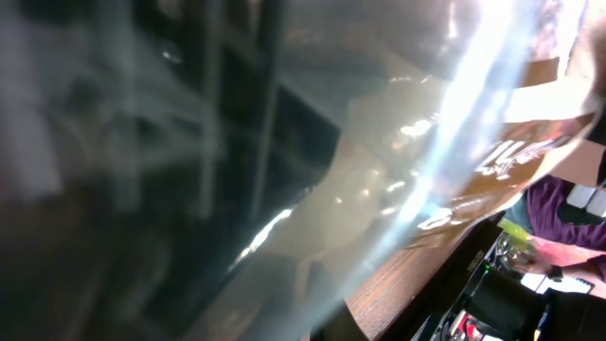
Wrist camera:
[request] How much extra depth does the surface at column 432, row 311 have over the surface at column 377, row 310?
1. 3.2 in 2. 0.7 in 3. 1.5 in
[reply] 1
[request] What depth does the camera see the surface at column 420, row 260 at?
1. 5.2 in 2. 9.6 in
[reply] 2
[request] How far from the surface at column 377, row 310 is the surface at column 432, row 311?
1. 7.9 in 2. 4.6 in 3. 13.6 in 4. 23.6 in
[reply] 2
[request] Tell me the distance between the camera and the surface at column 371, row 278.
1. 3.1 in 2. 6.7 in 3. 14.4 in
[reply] 2
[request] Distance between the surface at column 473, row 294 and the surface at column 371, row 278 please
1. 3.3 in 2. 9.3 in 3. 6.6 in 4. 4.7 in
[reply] 2
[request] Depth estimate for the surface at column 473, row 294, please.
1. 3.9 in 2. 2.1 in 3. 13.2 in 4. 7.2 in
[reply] 3
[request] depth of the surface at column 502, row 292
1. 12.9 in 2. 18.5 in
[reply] 1
